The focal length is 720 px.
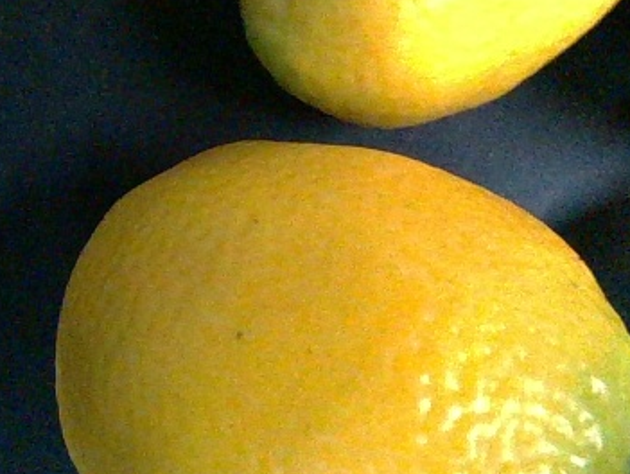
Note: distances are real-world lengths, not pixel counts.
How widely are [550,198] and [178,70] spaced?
74mm

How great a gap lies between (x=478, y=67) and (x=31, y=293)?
0.09 m

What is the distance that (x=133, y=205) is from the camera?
0.10 m

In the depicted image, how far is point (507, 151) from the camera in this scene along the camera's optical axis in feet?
0.46

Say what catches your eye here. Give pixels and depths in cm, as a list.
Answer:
- lemon (345, 385): 7.7 cm

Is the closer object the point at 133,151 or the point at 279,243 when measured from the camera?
the point at 279,243

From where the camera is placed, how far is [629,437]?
0.273 feet

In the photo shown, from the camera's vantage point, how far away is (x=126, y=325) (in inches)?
3.41

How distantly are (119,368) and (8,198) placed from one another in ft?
0.21

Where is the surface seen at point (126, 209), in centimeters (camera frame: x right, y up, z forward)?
(-2.7, 0.4, 10.0)

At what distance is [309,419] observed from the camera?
7.6cm

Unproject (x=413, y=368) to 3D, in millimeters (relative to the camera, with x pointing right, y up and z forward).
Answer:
(10, -14, 77)

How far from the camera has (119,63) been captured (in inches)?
5.31

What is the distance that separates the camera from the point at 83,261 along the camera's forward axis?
100 millimetres

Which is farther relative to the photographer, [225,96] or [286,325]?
[225,96]

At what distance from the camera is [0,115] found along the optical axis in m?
0.13

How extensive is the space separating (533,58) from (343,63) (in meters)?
0.03
